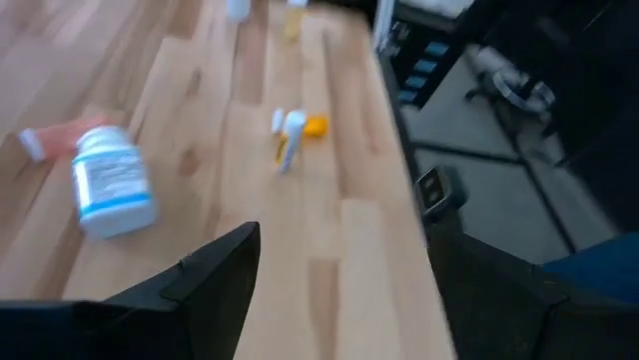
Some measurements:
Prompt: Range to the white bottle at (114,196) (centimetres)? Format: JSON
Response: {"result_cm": 23.8}

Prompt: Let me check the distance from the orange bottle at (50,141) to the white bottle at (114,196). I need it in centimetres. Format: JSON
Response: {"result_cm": 9.9}

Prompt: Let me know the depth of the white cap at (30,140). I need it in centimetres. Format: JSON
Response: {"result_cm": 26.5}

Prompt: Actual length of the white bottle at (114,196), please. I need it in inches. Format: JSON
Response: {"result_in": 3.6}

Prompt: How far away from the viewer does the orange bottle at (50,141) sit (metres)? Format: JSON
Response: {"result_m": 0.275}

